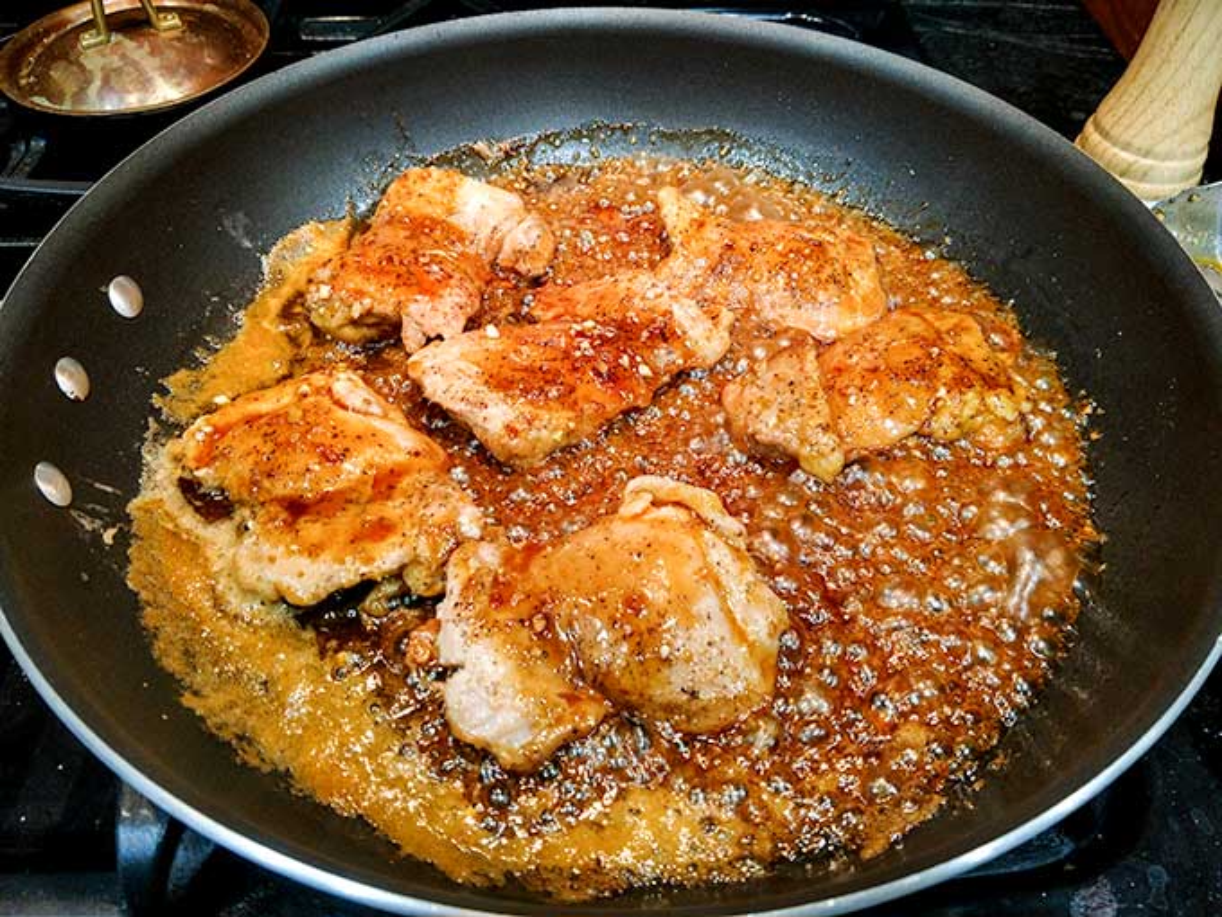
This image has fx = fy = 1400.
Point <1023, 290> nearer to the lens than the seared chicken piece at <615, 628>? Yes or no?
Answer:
no
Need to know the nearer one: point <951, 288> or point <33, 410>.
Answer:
point <33, 410>
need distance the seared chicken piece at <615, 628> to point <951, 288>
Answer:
213 mm
